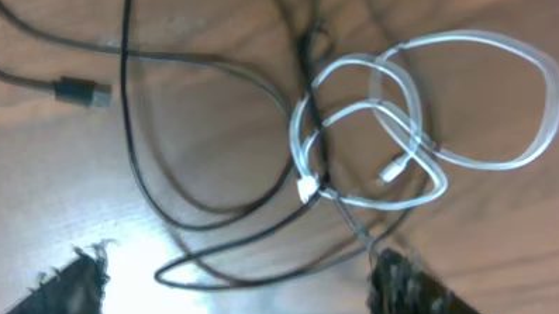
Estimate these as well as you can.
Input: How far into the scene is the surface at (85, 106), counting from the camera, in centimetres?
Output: 33.7
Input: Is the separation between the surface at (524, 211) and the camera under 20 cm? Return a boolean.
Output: False
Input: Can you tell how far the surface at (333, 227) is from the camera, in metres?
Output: 0.401
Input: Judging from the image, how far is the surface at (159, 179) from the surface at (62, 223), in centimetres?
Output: 8.5
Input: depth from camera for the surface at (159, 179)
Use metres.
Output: 0.361
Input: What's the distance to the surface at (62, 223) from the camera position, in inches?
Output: 13.8
